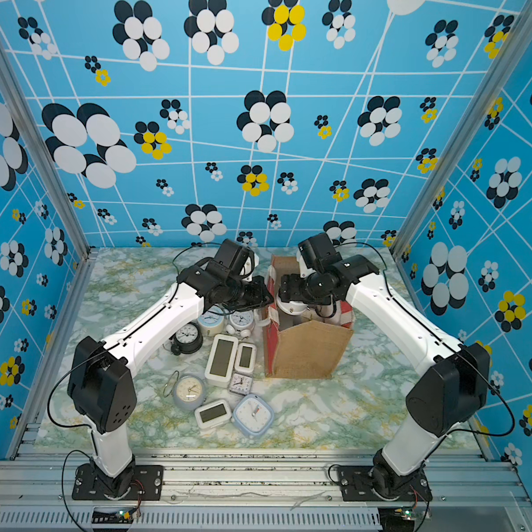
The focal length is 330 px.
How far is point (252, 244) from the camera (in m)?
1.261
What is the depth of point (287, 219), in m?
1.177
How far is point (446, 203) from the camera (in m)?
1.014
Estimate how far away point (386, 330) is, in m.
0.538
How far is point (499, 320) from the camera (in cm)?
81.0
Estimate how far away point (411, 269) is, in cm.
117.8
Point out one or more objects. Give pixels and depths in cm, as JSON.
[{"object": "small white digital clock", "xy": [245, 362], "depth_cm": 91.6}, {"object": "grey round clock wire handle", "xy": [188, 391], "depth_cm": 84.7}, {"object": "small clear square clock", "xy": [240, 384], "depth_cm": 88.1}, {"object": "large white digital clock", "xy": [220, 369], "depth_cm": 89.1}]
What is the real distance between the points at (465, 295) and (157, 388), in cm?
90.8
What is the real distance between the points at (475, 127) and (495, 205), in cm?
22.3
